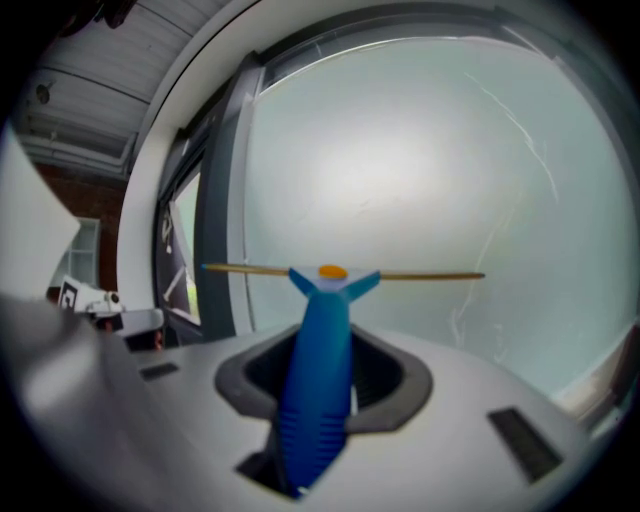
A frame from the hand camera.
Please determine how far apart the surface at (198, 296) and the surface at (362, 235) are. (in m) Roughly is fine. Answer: 0.42 meters
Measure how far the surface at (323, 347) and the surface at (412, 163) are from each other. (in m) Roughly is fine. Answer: 0.32 meters
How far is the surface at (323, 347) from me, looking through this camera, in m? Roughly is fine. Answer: 0.08 meters
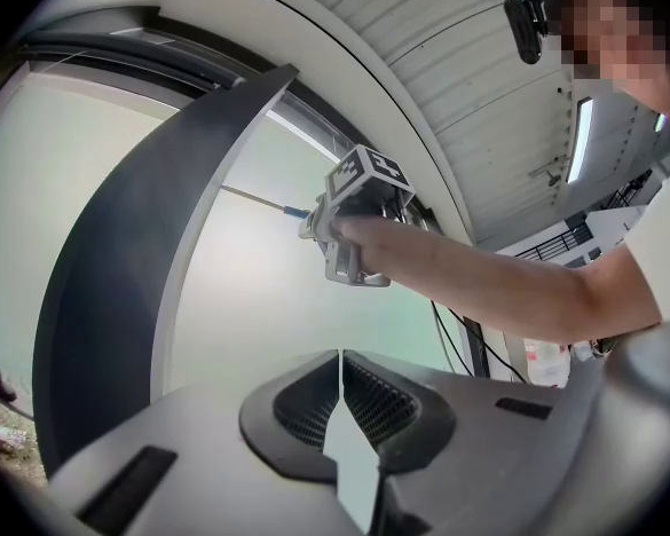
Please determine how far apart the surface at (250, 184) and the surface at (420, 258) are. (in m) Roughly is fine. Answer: 0.35 meters
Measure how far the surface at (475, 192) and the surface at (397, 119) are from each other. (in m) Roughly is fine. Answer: 1.63 meters
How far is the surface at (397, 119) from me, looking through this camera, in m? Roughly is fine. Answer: 0.89 meters
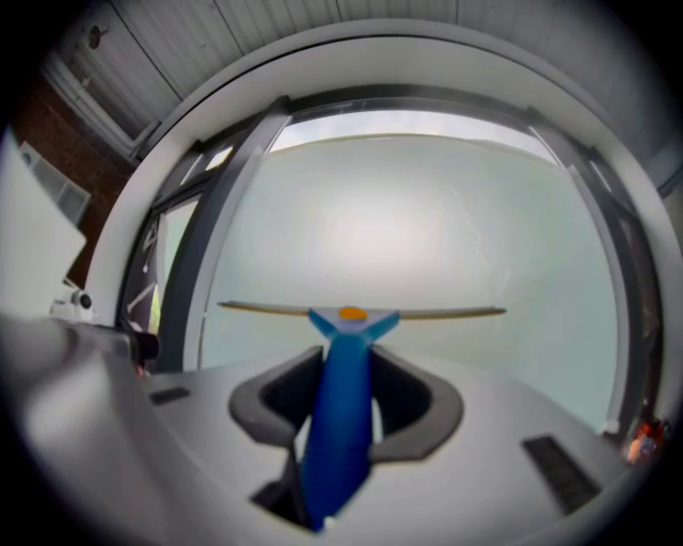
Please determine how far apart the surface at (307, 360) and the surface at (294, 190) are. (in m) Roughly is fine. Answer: 0.54 meters
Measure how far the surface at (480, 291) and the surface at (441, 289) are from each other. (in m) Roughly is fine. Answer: 0.10 meters
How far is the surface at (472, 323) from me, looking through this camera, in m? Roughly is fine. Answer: 0.28 meters
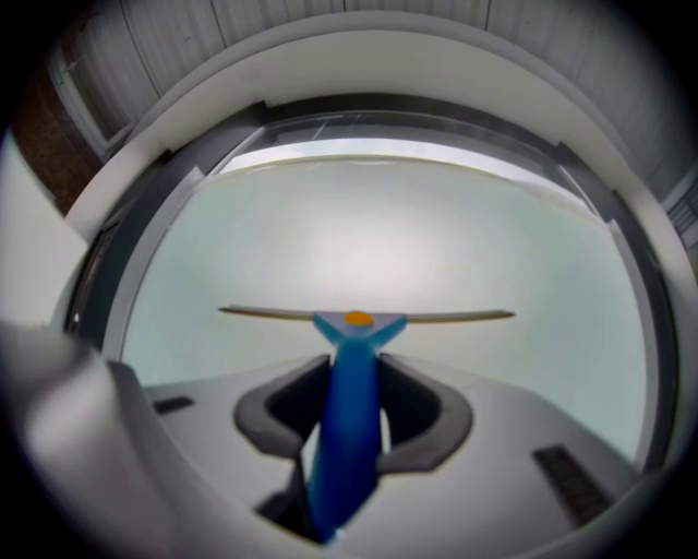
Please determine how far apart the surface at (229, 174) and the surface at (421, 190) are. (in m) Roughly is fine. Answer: 0.51 meters
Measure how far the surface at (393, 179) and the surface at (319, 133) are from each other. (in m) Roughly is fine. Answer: 0.58 meters
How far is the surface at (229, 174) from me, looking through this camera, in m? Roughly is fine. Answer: 0.36 meters
